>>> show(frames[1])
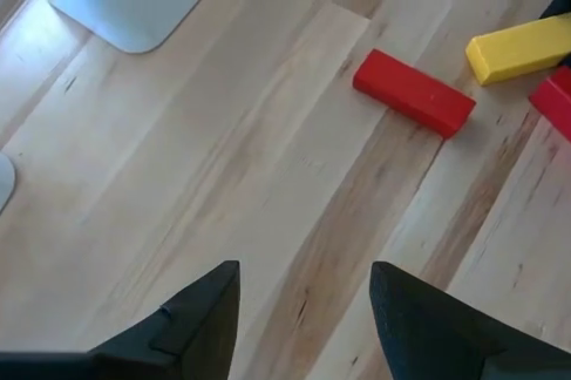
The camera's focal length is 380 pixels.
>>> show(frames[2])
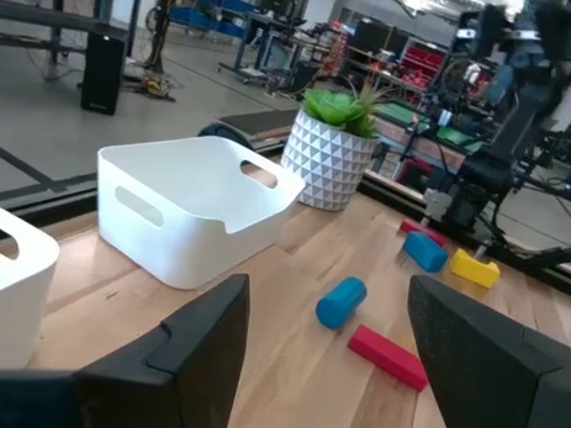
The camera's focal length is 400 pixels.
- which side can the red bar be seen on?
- Right
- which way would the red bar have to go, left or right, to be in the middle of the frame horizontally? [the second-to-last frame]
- Left
